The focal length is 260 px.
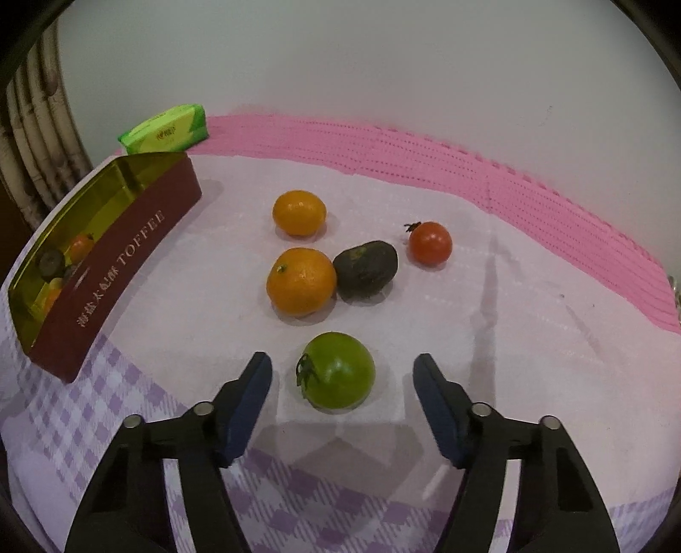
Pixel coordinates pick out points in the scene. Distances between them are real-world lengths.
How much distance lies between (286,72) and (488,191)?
337 mm

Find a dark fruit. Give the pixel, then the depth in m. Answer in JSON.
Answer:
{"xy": [366, 269], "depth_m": 0.148}

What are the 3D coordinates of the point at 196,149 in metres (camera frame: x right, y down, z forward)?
(-0.218, -0.208, 0.306)

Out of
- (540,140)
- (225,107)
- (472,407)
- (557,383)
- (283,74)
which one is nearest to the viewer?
(472,407)

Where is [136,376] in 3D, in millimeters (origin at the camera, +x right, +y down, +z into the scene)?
(-136, 58, 126)

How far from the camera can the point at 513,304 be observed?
160 millimetres

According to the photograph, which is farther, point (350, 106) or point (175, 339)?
point (350, 106)

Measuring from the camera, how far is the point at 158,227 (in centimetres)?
18.7

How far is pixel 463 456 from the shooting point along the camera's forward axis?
0.194 feet

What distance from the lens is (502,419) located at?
66 mm

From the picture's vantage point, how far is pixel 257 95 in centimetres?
33.7

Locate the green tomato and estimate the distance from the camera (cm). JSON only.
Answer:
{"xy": [337, 371], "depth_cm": 11.0}

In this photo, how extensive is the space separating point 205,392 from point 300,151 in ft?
0.890

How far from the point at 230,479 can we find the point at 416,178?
11.65 inches

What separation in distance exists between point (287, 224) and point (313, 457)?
0.150 metres

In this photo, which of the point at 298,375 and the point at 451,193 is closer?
the point at 298,375

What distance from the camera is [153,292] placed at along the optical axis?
16.4cm

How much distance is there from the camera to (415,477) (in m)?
0.107

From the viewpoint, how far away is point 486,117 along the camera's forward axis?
25.4 cm
